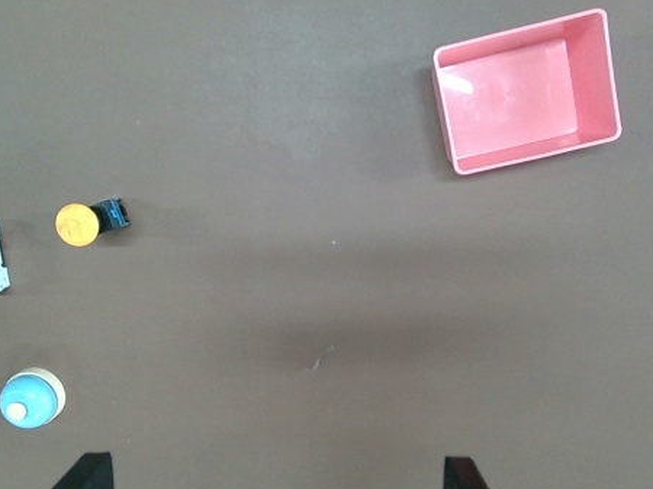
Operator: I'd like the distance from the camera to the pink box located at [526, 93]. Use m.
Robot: That's 0.536 metres.
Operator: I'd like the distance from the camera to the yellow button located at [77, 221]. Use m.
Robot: That's 0.505 metres.
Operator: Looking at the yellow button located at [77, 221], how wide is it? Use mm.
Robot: It measures about 38 millimetres.
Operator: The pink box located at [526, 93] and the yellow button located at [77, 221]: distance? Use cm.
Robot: About 43.6 centimetres, straight-line.
